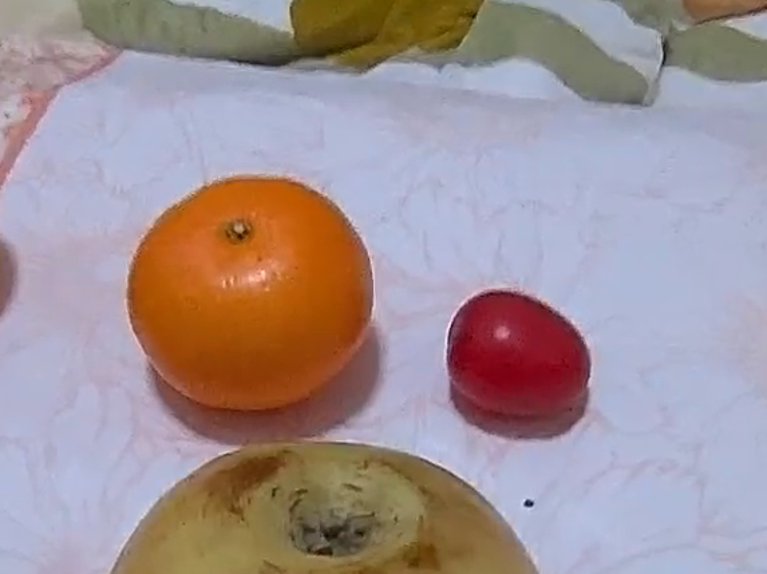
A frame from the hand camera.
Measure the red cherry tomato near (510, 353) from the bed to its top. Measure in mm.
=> It stands 24mm high.
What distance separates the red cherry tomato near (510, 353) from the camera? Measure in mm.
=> The camera is 228mm from the red cherry tomato near (510, 353).
